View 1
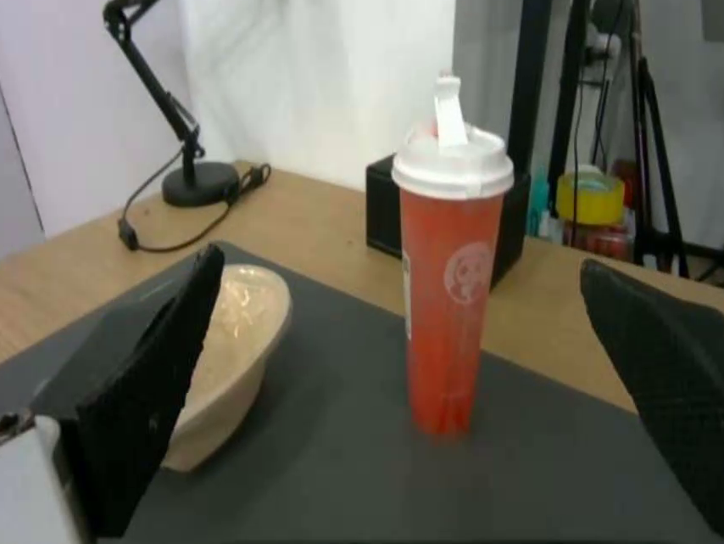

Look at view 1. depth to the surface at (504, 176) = 278 mm
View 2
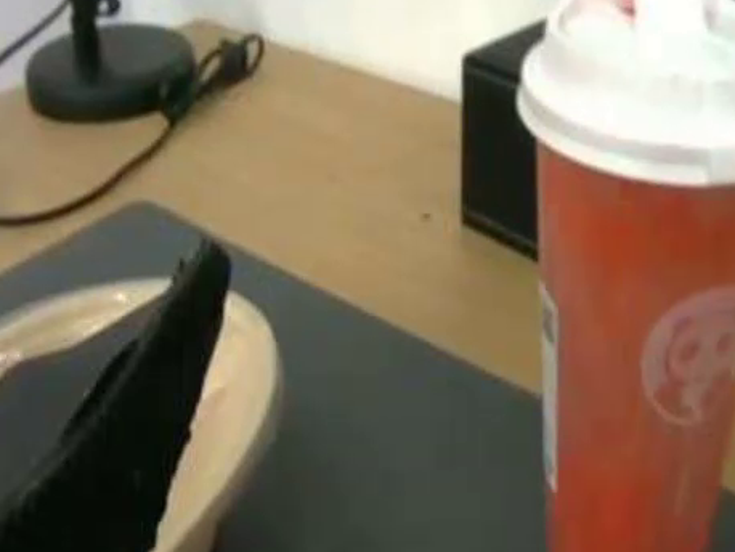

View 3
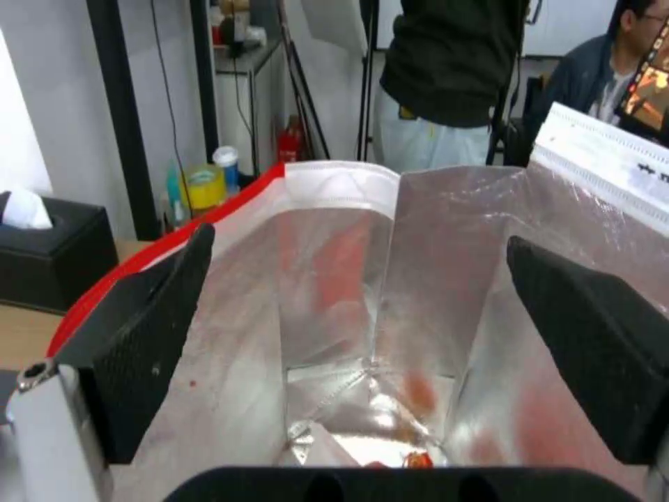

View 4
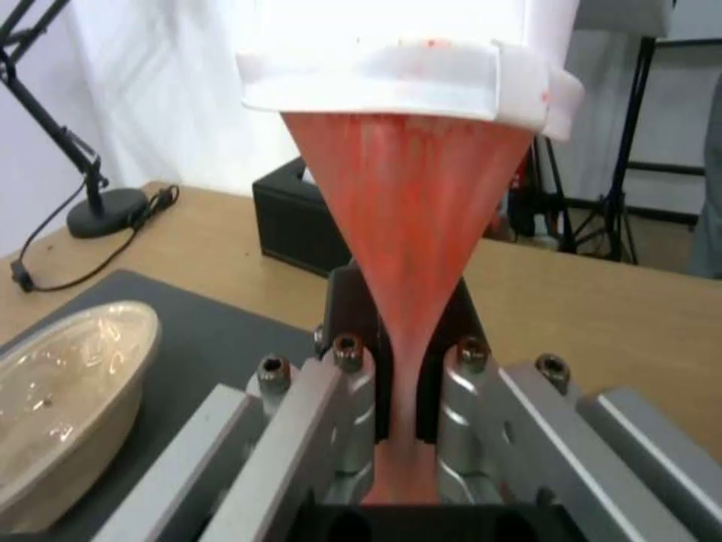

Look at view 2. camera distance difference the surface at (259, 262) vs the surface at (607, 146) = 344 mm
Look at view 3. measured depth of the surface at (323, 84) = 2586 mm
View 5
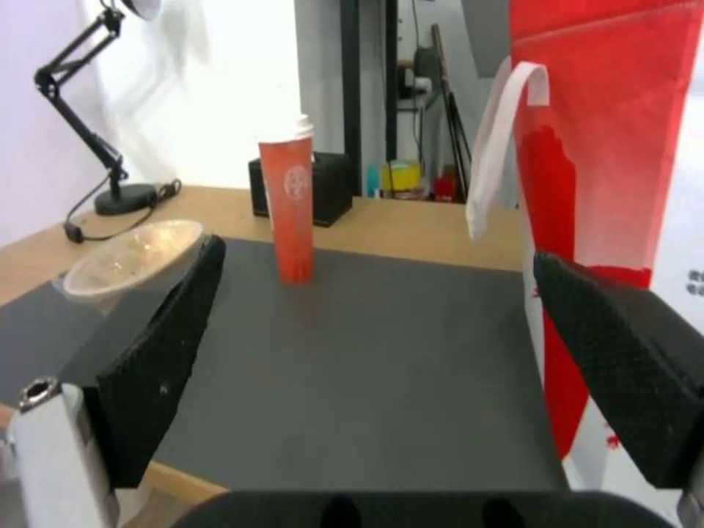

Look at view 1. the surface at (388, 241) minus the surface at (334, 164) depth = -235 mm
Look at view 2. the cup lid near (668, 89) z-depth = 195 mm
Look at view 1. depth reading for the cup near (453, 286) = 297 mm
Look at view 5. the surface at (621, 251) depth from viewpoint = 215 mm
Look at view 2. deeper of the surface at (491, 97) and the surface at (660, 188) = The surface at (491, 97)
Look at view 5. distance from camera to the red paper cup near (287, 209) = 525 mm
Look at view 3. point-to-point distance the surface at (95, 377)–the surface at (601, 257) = 286 mm
